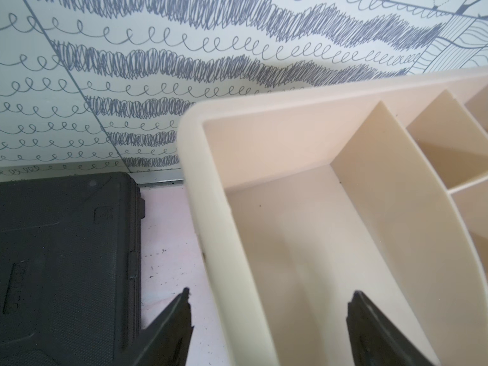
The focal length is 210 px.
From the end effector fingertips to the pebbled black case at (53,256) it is 26.0 cm.
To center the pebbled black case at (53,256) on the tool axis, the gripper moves 22.7 cm left and 7.5 cm down.
